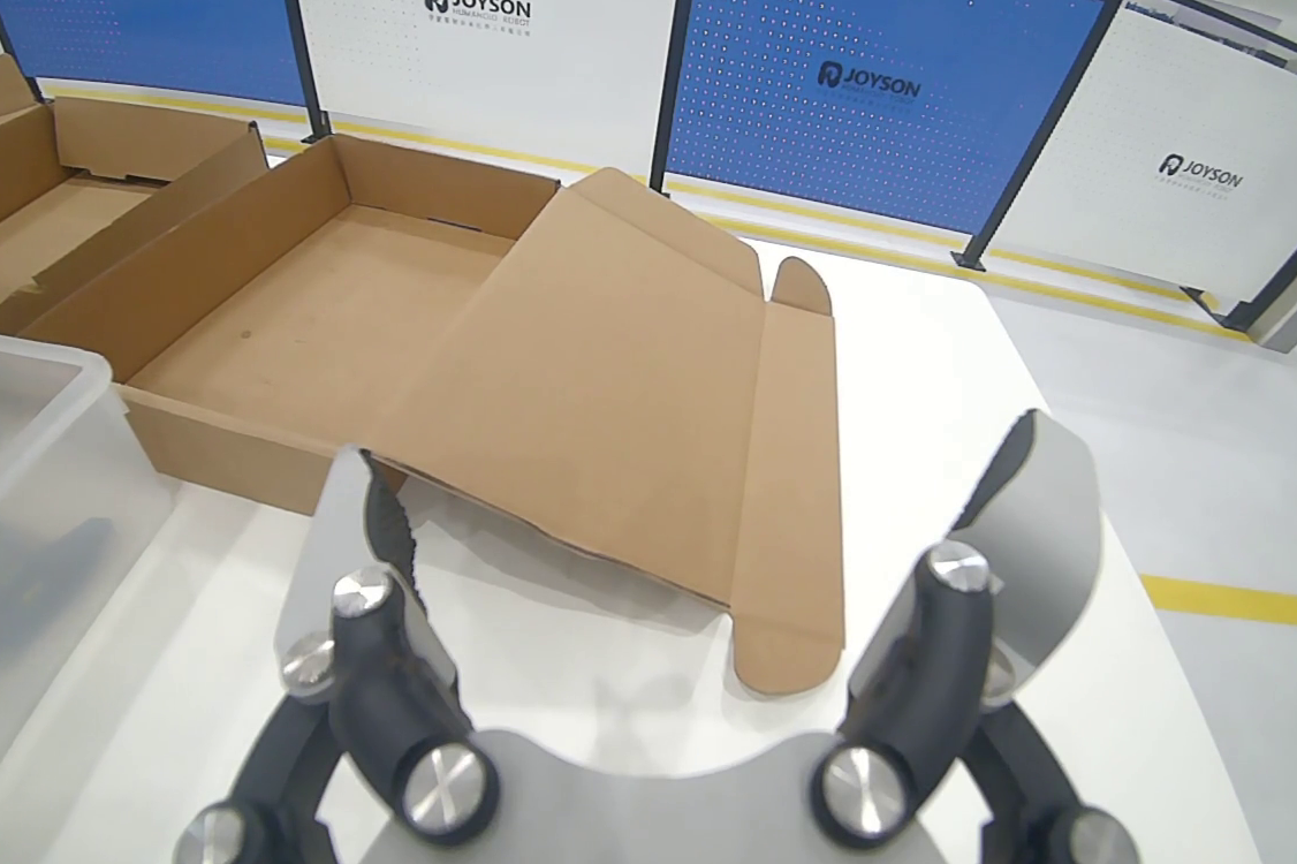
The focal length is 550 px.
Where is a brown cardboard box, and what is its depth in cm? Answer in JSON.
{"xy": [582, 360], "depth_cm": 34.8}
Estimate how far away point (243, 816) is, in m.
0.062
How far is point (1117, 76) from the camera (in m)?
1.924
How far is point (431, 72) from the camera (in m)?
2.167
